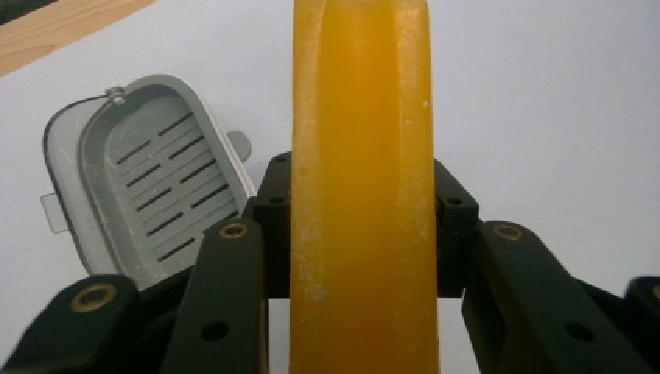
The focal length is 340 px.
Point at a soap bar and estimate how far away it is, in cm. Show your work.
Position in the image: (363, 200)
Edges: (291, 187), (431, 187)
Size in pixels = 431 - 291 = 140 px
Real size ~ 3.2 cm
Depth = focal length * real size / size in pixels = 340 * 3.2 / 140 = 7.8 cm
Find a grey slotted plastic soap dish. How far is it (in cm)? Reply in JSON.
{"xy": [150, 175], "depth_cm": 19.4}
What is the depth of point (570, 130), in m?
0.242
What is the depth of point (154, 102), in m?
0.200
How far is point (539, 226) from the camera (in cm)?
22.9
